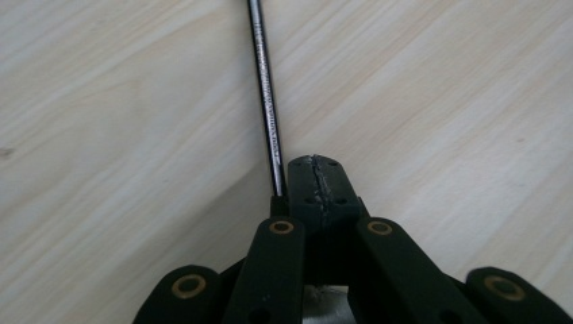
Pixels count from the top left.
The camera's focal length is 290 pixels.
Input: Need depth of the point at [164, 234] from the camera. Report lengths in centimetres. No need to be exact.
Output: Approximately 12 centimetres.
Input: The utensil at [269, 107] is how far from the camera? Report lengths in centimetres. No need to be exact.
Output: Approximately 12 centimetres.
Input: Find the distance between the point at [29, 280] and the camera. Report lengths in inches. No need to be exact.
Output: Approximately 4 inches.
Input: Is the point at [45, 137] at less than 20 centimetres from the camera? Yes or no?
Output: Yes.
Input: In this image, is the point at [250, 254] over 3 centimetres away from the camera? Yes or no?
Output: Yes.
